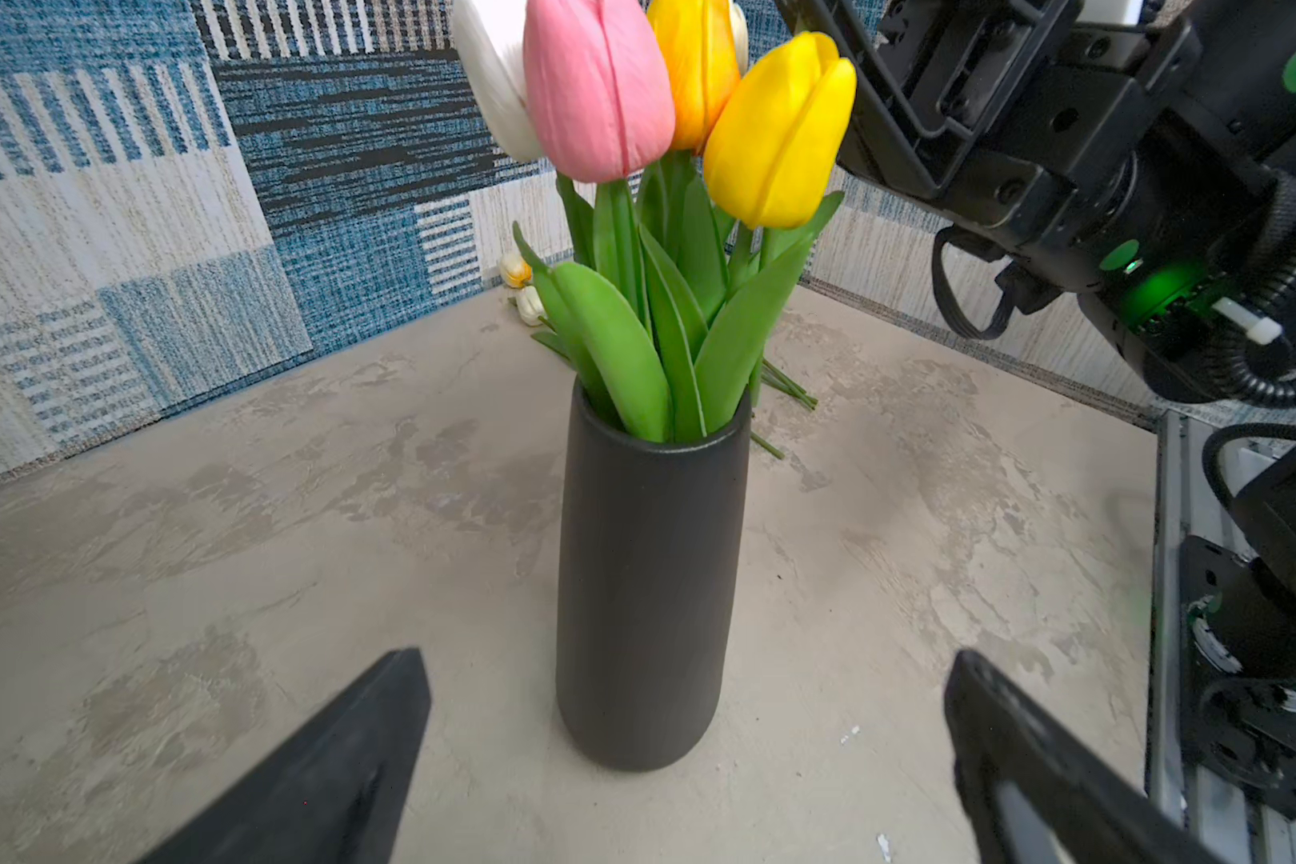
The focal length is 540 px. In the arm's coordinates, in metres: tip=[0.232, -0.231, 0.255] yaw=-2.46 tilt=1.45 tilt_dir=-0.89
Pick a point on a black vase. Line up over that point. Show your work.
Black vase: at (649, 574)
Where the gripper would land: below the picture
Gap right in the picture ~ -0.005 m
Gap up in the picture ~ 0.084 m
Picture right, in the arm's axes = (cos(yaw), sin(yaw)) = (cos(-2.46), sin(-2.46)) = (-0.777, -0.630)
Picture up, in the arm's axes = (-sin(yaw), cos(yaw)) = (0.630, -0.777)
Move = gap right * picture right + gap up * picture up = -0.005 * (-0.777, -0.630) + 0.084 * (0.630, -0.777) = (0.057, -0.062) m
New position = tip + move = (0.232, -0.231) + (0.057, -0.062) = (0.289, -0.293) m
Length of the move = sqrt(0.057**2 + (-0.062)**2) = 0.084 m
Already lined up (within 0.02 m)? 0.084 >= 0.02, so no
